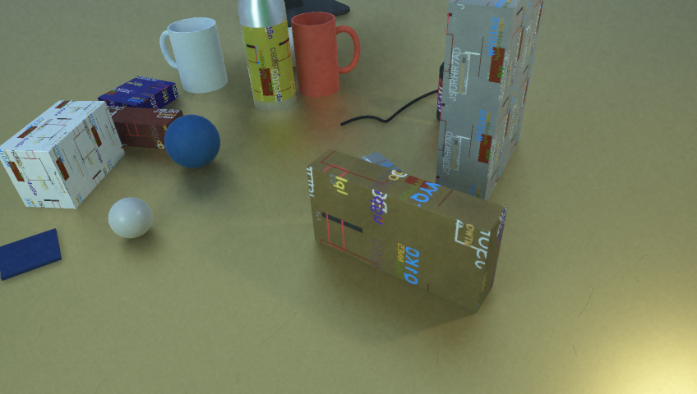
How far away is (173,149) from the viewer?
23.22 inches

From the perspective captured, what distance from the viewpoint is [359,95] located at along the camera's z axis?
2.542ft

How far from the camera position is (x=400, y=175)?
17.06 inches

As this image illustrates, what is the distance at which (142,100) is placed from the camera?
0.74 metres

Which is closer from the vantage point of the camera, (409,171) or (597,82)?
(409,171)

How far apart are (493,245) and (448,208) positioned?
0.05 m

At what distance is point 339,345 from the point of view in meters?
0.40

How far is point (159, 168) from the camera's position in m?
0.63

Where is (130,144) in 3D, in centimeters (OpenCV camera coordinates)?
(-30.0, -7.3, 67.8)

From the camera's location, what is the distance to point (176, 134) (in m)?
0.58

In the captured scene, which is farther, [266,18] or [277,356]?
[266,18]

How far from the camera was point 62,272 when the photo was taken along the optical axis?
48.9 centimetres

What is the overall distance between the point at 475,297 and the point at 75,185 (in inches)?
18.04

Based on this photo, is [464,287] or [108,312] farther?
[108,312]

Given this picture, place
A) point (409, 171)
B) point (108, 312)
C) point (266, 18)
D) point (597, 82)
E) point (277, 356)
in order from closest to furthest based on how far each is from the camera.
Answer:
point (277, 356), point (108, 312), point (409, 171), point (266, 18), point (597, 82)

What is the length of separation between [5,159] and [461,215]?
0.49m

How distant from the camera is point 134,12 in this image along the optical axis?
1.20m

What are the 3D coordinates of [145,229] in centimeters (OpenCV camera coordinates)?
(-21.1, 3.4, 51.5)

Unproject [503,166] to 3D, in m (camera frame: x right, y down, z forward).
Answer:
(0.183, -0.036, 0.584)

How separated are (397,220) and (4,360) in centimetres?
34.6

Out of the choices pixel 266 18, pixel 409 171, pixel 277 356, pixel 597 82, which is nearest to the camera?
pixel 277 356

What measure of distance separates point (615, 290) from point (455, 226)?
172 millimetres

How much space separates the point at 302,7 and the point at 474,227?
35.69 inches
